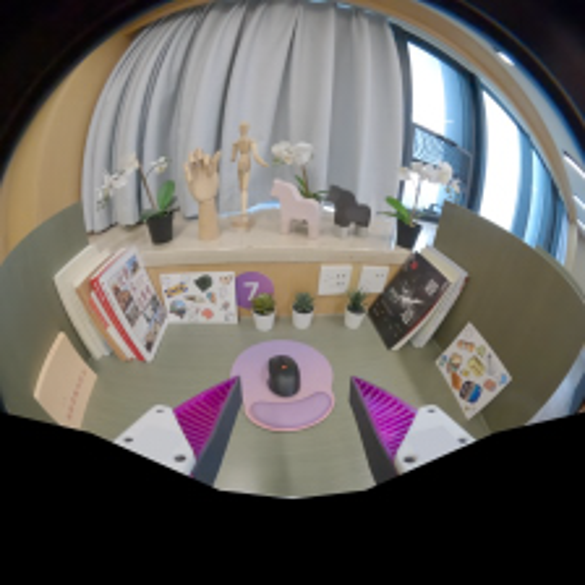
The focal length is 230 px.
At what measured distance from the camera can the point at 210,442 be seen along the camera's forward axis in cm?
8.0

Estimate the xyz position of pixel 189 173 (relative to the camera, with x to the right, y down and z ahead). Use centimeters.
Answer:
(-24.8, -28.3, 45.4)

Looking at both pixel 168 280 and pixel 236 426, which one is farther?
pixel 168 280

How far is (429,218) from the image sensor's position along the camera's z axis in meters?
1.187

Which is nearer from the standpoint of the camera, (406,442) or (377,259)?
(406,442)

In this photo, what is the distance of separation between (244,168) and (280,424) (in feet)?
2.148

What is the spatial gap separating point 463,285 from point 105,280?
0.843m

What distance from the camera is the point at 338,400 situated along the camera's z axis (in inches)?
17.35

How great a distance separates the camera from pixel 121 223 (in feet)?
2.116

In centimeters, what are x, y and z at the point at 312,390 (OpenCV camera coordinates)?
(4.1, 21.0, 45.4)

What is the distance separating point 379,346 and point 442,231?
1.268ft

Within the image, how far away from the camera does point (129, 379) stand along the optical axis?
1.349 feet

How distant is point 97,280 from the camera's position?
33.6cm

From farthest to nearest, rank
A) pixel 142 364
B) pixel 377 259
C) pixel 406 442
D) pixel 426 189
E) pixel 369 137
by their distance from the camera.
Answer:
1. pixel 426 189
2. pixel 369 137
3. pixel 377 259
4. pixel 142 364
5. pixel 406 442

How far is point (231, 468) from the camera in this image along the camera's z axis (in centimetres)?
29.6

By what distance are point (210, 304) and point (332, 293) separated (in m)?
0.345

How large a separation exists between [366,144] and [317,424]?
943 mm

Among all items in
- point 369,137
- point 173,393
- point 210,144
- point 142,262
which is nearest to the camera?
point 173,393

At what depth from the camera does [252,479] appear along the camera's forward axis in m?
0.283

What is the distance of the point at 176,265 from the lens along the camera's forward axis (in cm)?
53.8

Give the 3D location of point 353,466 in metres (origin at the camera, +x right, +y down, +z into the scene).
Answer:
(0.110, 0.316, 0.310)

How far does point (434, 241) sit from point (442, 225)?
0.195 feet

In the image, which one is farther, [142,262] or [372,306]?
[372,306]
